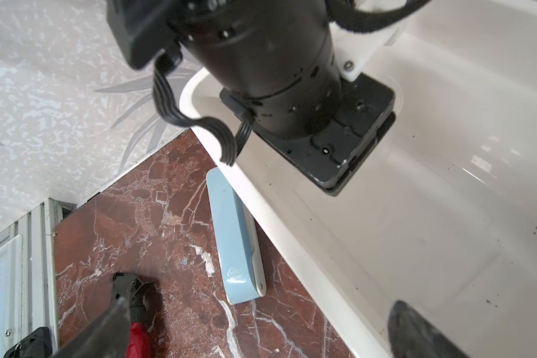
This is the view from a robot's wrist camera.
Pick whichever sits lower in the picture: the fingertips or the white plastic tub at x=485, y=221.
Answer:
the fingertips
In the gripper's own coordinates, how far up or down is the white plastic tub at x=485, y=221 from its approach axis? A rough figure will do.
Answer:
down by 92 mm
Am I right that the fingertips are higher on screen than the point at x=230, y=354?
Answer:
yes
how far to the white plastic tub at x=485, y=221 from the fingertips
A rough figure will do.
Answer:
around 304 mm
